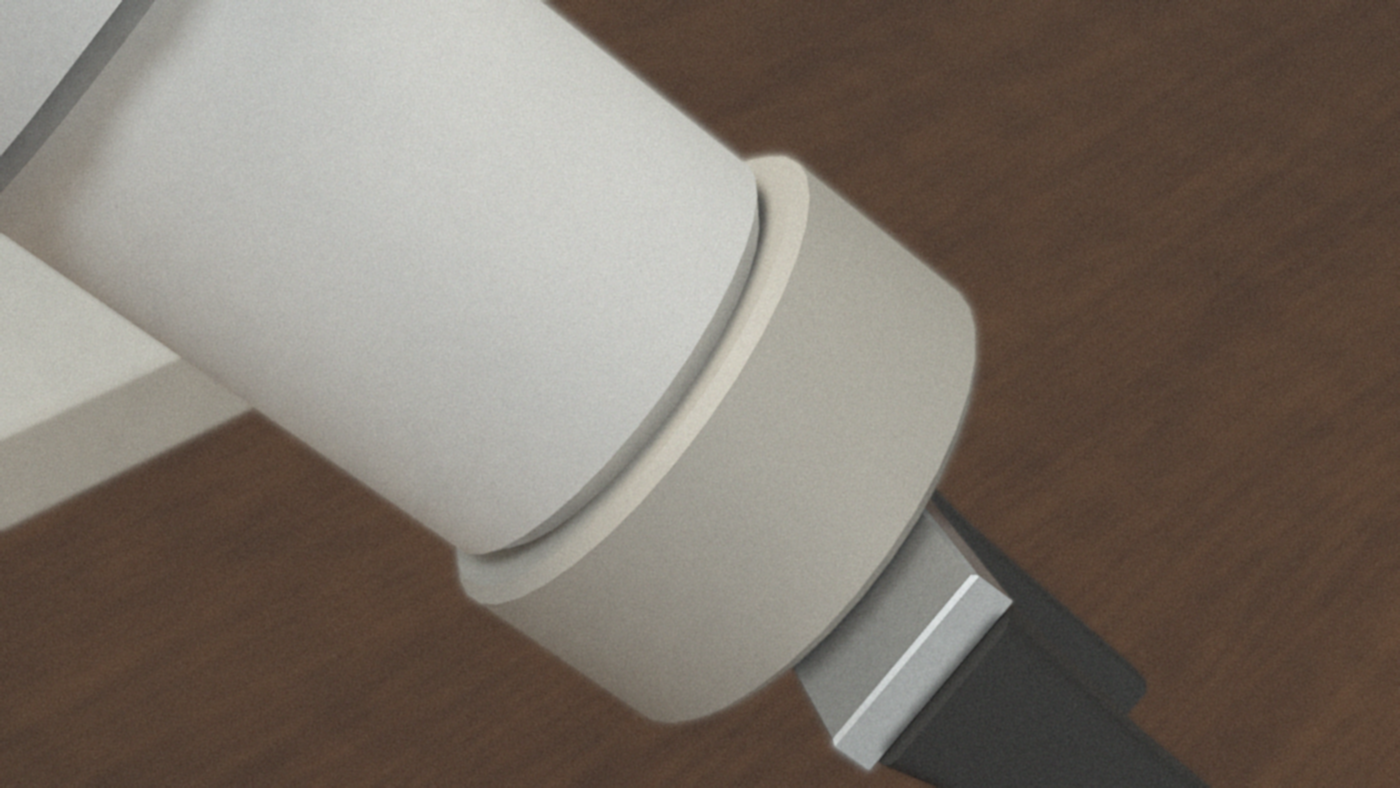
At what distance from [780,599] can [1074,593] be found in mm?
1675

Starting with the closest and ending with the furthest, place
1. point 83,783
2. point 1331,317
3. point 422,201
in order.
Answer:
point 422,201 < point 83,783 < point 1331,317

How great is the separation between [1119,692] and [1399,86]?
2582mm

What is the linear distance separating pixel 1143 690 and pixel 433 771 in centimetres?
137.9

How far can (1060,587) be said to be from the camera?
1.925 metres

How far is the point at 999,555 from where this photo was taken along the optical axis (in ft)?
1.136

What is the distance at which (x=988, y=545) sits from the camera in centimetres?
34.6

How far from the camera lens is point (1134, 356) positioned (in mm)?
2240

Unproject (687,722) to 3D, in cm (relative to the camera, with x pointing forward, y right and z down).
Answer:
(175.7, -0.9, 23.5)

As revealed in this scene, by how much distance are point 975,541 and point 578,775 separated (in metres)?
1.383

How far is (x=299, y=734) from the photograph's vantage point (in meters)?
1.720

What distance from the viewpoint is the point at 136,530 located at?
1.915 metres

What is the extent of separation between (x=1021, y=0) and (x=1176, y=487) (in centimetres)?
104.9

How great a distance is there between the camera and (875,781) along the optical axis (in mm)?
1714

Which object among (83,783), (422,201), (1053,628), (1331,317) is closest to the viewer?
(422,201)

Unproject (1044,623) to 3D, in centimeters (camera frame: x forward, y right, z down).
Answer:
(35.0, 4.9, 3.3)

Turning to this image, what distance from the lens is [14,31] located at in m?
0.238

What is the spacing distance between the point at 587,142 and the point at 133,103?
0.049 metres

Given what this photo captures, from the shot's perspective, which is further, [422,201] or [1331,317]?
[1331,317]

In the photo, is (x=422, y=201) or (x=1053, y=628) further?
(x=1053, y=628)

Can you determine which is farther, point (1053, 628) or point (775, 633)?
point (1053, 628)

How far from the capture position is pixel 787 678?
1807mm

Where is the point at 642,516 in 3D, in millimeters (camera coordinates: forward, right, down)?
(268, -6, 13)
